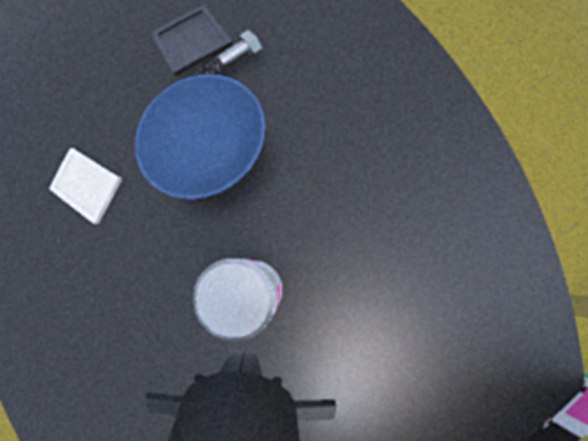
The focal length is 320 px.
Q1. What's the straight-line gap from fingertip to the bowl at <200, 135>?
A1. The gap is 29.0 cm.

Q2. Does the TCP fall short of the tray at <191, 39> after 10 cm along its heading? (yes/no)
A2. Yes.

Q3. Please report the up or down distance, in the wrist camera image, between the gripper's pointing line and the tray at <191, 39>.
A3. Move 29.8 cm up.

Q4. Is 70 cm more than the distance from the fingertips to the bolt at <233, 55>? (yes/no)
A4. Yes.

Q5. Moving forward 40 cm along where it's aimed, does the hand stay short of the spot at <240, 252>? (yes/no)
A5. No.

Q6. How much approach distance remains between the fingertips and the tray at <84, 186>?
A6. 24.2 cm.

